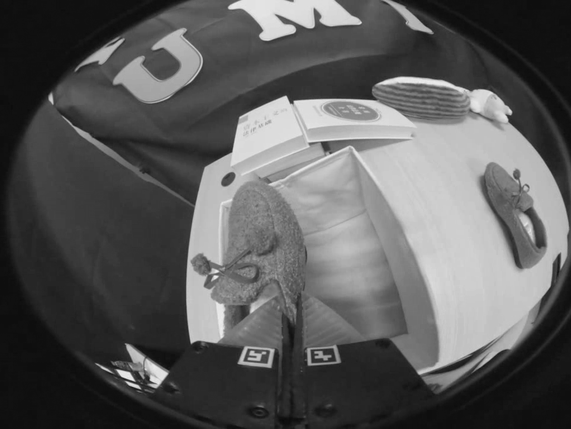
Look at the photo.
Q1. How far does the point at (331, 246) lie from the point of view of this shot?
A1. Roughly 12.8 inches

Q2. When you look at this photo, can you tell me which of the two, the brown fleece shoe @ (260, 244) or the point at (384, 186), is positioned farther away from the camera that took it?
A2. The point at (384, 186)

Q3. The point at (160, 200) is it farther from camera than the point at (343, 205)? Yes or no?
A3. Yes

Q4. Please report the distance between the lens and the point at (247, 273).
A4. Roughly 5.3 inches

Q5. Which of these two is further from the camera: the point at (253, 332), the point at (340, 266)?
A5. The point at (340, 266)

